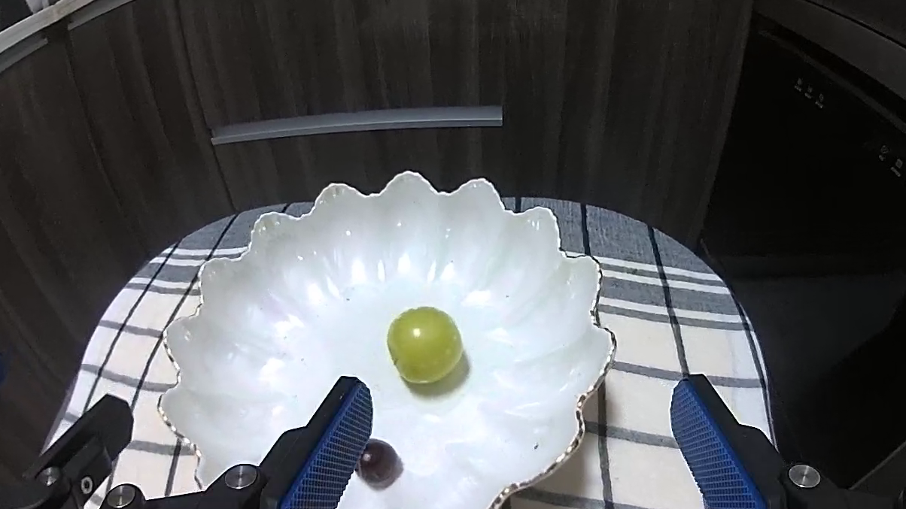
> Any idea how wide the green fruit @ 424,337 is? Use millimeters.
44
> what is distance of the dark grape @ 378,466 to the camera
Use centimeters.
22.9
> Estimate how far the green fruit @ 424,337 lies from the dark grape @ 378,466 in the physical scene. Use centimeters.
8.1
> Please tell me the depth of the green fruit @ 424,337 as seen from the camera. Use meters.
0.268
